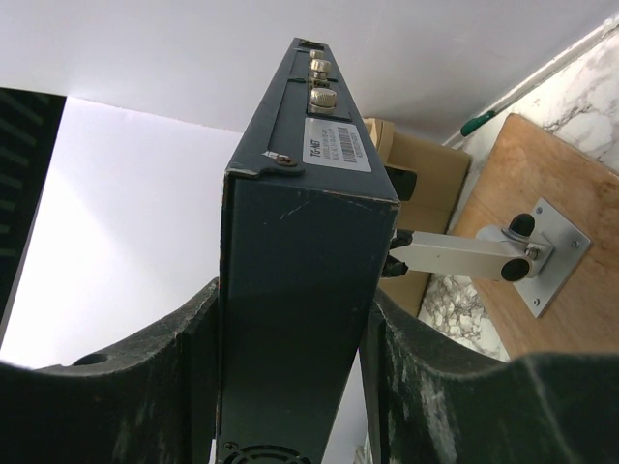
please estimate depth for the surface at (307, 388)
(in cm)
12.8 cm

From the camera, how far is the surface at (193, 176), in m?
0.982 m

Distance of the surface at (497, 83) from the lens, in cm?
59.1 cm

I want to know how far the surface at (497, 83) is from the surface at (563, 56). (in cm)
11.4 cm

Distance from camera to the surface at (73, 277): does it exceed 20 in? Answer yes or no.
Yes

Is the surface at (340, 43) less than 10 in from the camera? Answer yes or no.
No

